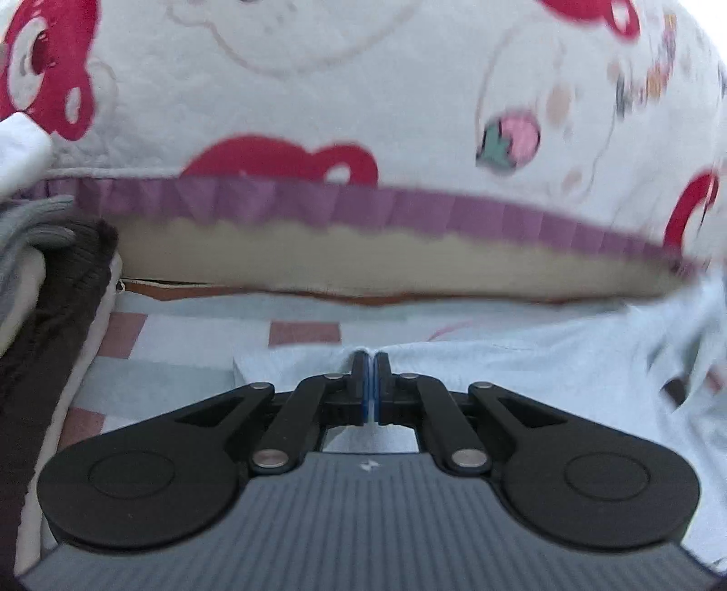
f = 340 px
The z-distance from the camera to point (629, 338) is 32.6 cm.
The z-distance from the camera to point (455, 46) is 21.8 cm.
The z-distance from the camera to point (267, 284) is 34.4 cm.
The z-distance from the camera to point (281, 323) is 30.1 cm.
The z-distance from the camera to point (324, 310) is 32.6 cm.
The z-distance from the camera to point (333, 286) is 35.4 cm.
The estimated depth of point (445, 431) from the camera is 7.2 cm.
